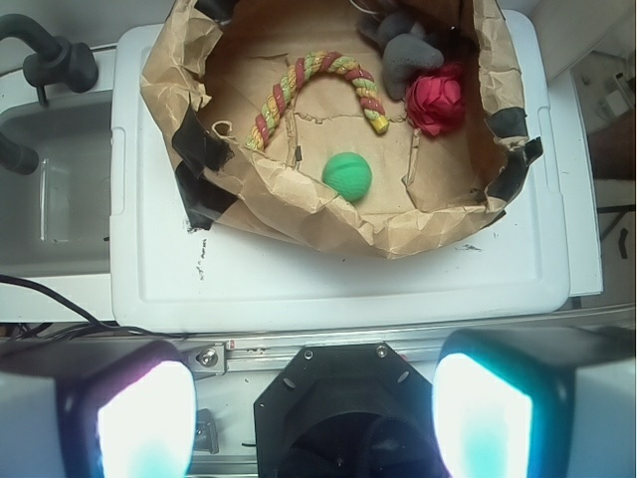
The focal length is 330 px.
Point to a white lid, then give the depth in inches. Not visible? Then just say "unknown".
(328, 284), 11.0 inches
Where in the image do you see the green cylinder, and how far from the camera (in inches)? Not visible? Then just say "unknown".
unknown
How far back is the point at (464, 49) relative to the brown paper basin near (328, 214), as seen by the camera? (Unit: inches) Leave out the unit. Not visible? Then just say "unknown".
3.1
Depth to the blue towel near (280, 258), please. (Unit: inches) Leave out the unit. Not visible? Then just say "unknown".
unknown
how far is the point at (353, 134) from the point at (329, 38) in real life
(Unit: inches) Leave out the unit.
3.7
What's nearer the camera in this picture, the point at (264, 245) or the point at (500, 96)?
point at (500, 96)
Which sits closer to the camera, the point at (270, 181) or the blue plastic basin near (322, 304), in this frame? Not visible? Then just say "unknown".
unknown
